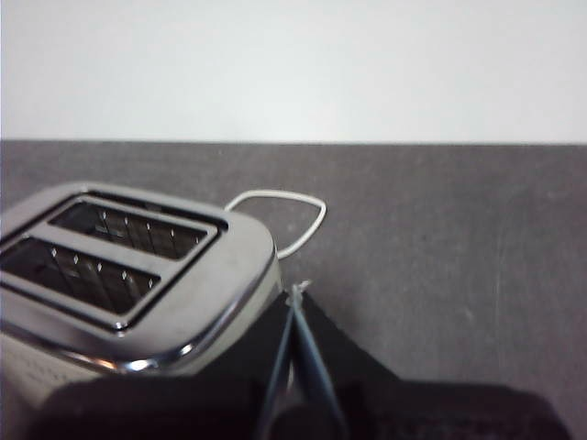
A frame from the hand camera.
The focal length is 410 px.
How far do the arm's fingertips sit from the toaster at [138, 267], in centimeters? around 19.3 cm
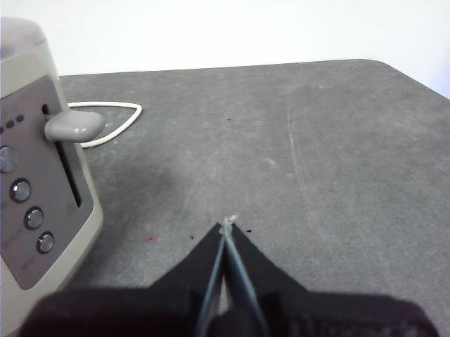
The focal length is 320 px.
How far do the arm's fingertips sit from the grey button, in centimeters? around 12.4 cm
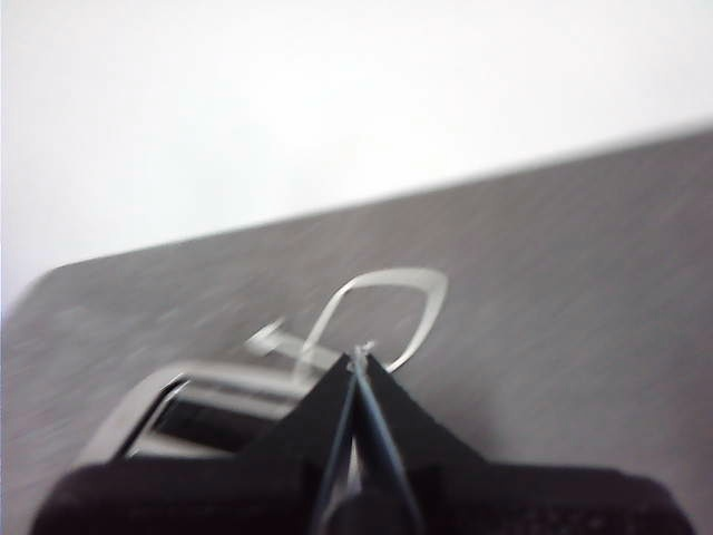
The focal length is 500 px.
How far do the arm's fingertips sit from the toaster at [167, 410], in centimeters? around 33.9 cm
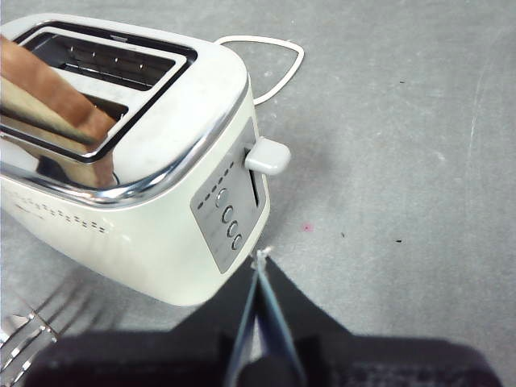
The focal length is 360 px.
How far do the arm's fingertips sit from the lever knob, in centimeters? around 14.4 cm
